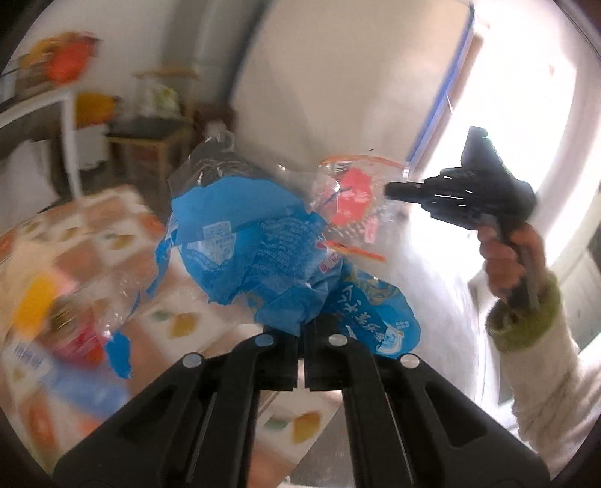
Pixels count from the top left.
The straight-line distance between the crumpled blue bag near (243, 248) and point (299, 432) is two hundred forty-four millimetres.
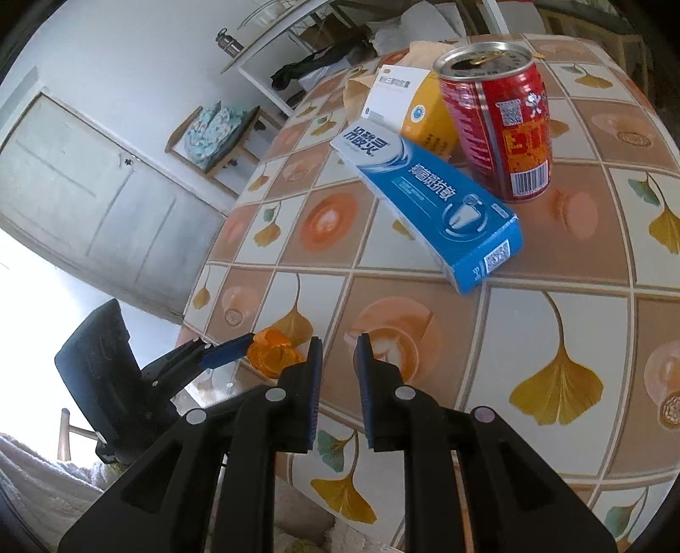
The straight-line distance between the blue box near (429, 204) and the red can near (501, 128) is sixty-two millimetres.
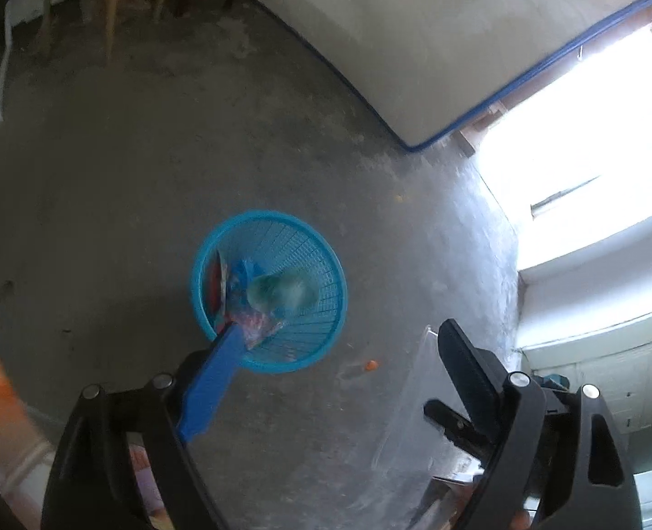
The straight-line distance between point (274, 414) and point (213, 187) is five hundred fifty-six millimetres.
